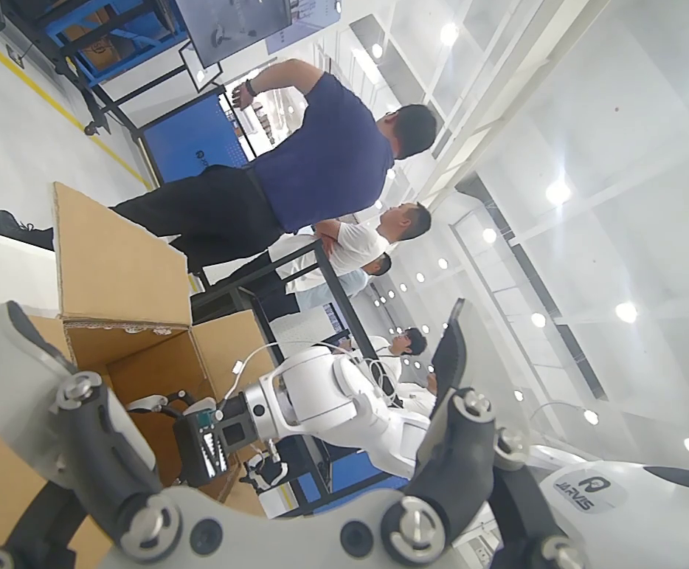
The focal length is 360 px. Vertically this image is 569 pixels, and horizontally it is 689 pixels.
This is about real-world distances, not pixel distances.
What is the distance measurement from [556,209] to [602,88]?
5.047ft

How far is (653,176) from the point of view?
14.424 feet

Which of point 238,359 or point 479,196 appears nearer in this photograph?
point 238,359

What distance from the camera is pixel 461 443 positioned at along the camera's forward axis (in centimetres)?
7.9

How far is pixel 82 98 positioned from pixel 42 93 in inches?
26.05

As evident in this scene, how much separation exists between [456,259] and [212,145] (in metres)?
5.033

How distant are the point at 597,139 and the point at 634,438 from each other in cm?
410.6

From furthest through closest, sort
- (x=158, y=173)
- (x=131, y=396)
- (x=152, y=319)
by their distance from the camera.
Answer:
(x=158, y=173), (x=131, y=396), (x=152, y=319)

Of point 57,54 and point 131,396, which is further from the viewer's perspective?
point 57,54

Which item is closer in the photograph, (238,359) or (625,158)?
(238,359)

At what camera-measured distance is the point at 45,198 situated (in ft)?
4.764

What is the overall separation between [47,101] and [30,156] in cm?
66.6

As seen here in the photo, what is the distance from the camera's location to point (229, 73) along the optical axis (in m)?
3.282

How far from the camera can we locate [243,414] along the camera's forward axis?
1.261 feet

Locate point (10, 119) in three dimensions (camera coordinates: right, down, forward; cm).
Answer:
(-158.2, -79.9, 139.8)

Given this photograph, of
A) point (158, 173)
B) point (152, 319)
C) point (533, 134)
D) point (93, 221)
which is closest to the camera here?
point (93, 221)

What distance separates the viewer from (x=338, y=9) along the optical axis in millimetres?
3466

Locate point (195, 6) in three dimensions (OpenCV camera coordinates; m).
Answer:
(-0.919, -1.766, 2.058)

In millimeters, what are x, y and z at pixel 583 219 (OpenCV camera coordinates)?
(3158, -863, 5144)

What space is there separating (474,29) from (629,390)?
528.2 centimetres

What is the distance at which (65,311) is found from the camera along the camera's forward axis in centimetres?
24.4

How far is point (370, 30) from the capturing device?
5.095 meters

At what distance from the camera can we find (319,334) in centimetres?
326.3
